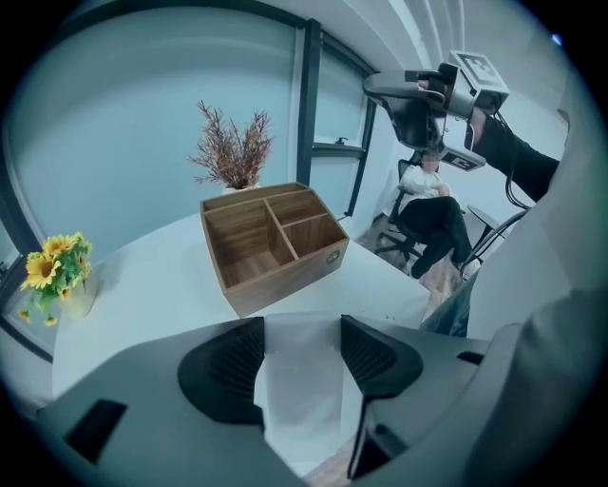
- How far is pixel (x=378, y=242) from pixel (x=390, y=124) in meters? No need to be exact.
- Around 1.3 m.
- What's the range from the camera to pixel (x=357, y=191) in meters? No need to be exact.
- Around 1.6 m.
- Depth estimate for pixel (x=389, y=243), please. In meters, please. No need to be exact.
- Around 1.6 m.
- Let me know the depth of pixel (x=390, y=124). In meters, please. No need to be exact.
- Around 1.0 m.
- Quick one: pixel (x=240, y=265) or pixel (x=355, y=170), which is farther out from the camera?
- Pixel (x=355, y=170).
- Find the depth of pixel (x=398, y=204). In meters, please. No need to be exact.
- Around 1.1 m.
